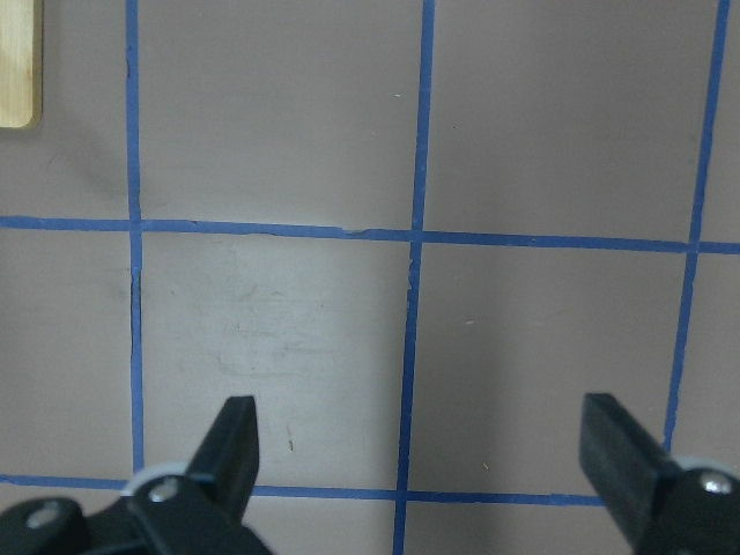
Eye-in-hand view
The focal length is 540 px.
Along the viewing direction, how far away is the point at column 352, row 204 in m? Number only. 0.458
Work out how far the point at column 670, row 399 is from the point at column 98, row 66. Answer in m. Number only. 0.568
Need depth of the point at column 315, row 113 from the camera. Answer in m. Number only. 0.447
